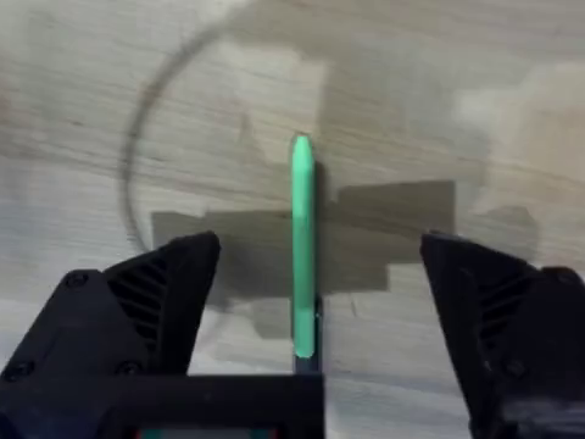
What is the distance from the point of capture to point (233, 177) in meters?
0.209

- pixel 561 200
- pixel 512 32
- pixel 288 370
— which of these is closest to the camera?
pixel 512 32

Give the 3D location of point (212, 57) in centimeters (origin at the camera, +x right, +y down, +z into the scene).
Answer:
(-3.4, -6.9, 19.2)

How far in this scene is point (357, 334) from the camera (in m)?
0.237

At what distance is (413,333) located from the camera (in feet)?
0.774

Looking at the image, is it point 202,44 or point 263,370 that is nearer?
point 202,44

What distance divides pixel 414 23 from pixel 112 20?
12.7 cm

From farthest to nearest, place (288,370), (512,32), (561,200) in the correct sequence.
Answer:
(288,370)
(561,200)
(512,32)

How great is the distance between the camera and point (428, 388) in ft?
0.813

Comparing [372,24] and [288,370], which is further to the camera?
[288,370]

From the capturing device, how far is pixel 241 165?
0.207 m

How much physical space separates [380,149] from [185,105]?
0.090 m

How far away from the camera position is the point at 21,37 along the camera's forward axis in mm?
191

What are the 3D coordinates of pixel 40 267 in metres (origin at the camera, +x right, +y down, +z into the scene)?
(-0.123, 0.024, 0.226)

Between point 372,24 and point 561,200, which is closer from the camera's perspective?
point 372,24

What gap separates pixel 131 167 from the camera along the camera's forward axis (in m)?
0.208

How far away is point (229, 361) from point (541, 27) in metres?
0.221

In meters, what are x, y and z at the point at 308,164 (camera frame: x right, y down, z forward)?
(0.007, -0.025, 0.198)

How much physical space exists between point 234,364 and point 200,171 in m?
0.107

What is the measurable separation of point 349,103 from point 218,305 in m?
0.120

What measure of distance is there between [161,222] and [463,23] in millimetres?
163

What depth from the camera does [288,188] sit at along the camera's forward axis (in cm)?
21.0

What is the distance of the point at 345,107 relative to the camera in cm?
19.8
